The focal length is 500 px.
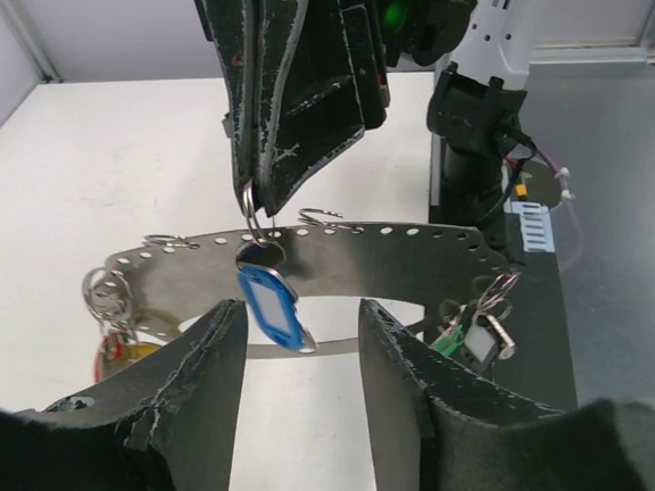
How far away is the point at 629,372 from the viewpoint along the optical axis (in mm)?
432

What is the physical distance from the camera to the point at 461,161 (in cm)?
52.8

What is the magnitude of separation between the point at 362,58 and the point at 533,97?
56.0 centimetres

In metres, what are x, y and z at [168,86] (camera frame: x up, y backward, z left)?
(0.257, -0.790, 0.258)

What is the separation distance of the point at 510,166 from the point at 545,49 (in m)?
0.256

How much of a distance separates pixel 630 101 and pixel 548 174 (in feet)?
0.590

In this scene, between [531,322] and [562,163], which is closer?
[531,322]

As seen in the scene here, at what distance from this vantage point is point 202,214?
1.972ft

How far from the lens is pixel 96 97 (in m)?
0.799

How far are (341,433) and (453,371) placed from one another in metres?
0.360

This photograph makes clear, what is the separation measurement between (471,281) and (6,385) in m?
0.490

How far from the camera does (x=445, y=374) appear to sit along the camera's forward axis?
3.49 inches

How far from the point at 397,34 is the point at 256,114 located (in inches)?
6.72

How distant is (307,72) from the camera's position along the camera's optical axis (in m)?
0.200

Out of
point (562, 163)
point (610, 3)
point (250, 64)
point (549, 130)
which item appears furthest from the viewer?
point (610, 3)

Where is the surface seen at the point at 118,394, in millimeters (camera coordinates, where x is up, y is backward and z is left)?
(-23, -75, 33)

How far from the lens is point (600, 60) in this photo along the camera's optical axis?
711 mm

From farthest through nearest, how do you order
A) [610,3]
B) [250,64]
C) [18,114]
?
1. [18,114]
2. [610,3]
3. [250,64]

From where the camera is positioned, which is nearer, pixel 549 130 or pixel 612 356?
pixel 612 356

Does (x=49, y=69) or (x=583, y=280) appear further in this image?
(x=49, y=69)

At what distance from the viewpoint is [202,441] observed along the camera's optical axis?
0.085 m

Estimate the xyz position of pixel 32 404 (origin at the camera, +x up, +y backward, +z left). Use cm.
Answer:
(-15.6, -46.9, 29.1)

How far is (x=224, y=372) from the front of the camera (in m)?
0.107
